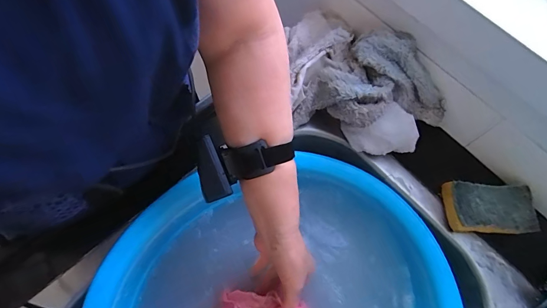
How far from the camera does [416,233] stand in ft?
1.525

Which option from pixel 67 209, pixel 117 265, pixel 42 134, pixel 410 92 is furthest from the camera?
pixel 410 92

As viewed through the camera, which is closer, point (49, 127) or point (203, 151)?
point (49, 127)

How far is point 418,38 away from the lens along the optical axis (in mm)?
447

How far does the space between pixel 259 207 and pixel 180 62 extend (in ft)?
0.600

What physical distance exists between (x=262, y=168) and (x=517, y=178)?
358 mm

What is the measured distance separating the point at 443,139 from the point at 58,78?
1.657ft

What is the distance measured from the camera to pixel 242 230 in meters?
0.491

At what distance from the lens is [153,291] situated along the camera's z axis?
1.528 ft

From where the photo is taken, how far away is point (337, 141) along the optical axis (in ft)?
1.671

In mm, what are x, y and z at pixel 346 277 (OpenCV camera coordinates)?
(103, 175, 473)

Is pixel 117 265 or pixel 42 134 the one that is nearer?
pixel 42 134

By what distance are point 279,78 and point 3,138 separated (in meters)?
0.225

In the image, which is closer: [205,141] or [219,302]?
[205,141]

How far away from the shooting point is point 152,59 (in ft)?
0.757

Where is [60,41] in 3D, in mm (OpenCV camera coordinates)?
(-111, -58, 181)

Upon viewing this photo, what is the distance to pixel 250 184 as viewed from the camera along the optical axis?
1.213 feet

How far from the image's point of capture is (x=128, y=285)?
0.433 meters

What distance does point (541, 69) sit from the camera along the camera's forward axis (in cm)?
35.1

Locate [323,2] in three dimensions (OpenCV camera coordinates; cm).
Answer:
(7.5, -22.9, 54.4)

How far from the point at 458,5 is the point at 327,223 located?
0.994ft

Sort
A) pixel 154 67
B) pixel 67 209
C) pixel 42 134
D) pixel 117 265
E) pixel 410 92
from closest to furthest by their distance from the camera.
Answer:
pixel 42 134 < pixel 154 67 < pixel 67 209 < pixel 117 265 < pixel 410 92

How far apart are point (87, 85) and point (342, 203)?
1.235 ft
